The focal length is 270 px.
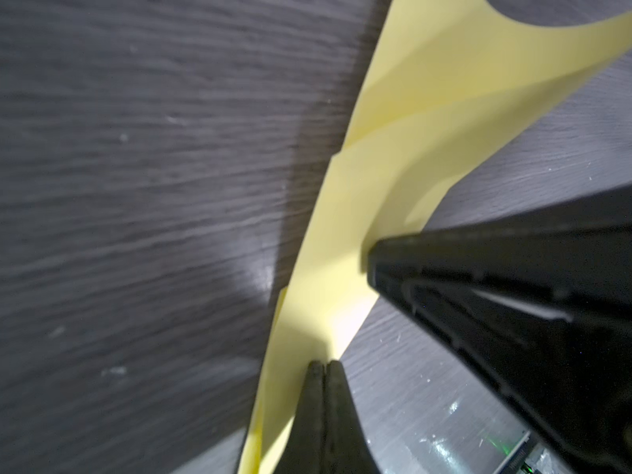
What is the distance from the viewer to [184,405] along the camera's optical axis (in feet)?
0.25

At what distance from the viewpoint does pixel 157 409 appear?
0.07m

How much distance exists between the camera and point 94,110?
4.7 cm

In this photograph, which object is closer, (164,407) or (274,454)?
(164,407)

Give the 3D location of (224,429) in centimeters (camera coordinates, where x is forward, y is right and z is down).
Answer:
(8.5, -2.8, 5.6)

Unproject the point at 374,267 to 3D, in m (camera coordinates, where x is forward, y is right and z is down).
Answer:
(0.086, 0.019, 0.009)

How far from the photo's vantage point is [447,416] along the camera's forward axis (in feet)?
0.59

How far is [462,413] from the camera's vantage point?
0.636 ft

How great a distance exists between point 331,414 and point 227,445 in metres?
0.04

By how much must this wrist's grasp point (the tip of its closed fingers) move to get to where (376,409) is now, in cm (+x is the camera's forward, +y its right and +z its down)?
(3.3, 2.8, 2.9)

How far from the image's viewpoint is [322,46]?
0.203 feet

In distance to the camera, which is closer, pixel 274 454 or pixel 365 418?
pixel 274 454

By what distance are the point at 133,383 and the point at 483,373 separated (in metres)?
0.09

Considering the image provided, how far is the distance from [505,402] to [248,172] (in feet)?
0.29

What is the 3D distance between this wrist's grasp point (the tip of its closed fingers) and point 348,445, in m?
0.04

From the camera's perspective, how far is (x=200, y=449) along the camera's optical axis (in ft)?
0.27

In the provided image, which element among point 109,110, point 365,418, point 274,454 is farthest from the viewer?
point 365,418

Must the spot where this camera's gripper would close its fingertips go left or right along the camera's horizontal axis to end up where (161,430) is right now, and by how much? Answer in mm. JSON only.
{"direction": "left", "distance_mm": 42}

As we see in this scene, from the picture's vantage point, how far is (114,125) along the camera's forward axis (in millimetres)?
49

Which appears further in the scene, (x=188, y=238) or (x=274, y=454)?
(x=274, y=454)

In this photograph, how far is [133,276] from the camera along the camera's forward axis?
0.06 metres

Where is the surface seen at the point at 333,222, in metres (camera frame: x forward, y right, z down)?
(0.080, 0.006, -0.004)

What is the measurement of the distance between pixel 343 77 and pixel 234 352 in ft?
0.25

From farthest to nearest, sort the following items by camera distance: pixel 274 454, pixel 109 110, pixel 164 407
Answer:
pixel 274 454
pixel 164 407
pixel 109 110

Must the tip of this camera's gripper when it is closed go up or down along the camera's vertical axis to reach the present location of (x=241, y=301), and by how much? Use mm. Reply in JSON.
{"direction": "up", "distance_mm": 31}

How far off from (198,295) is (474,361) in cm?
7.8

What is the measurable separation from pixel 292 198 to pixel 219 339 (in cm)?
4.1
